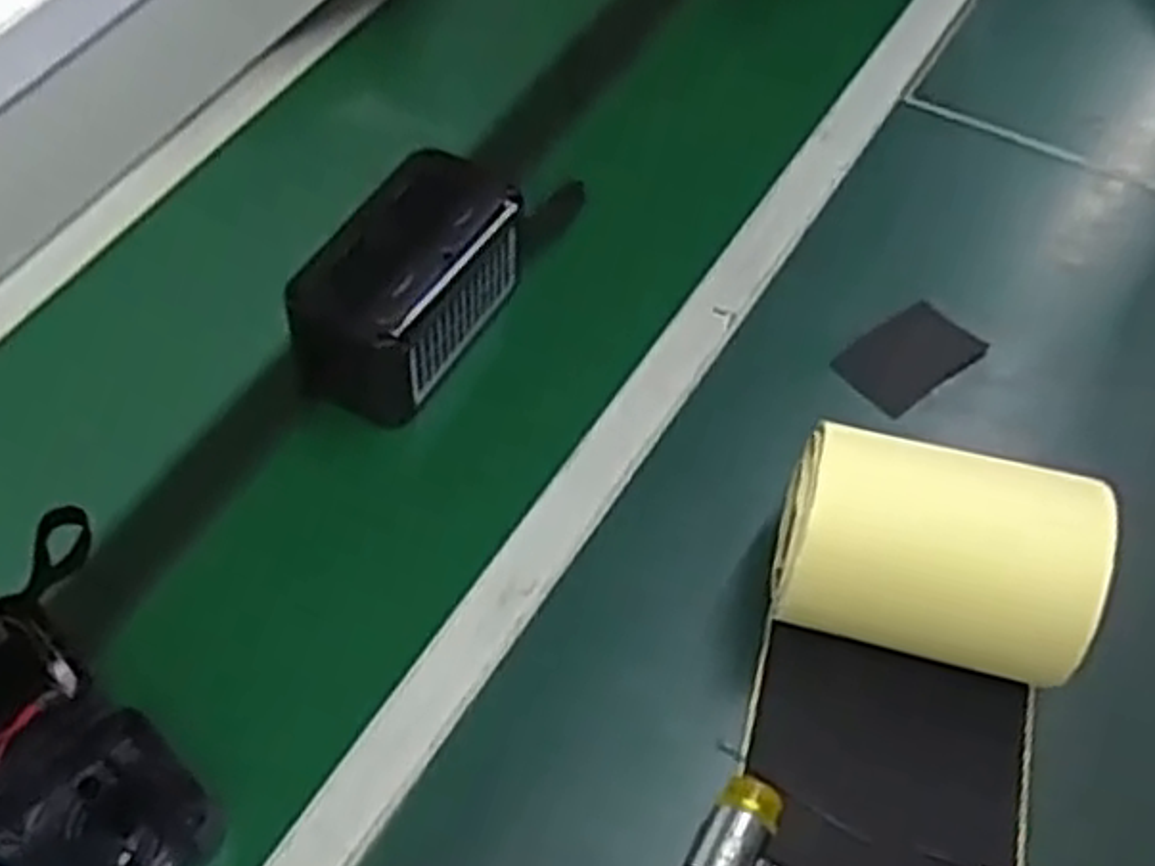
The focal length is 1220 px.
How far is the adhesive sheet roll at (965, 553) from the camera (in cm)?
69.5
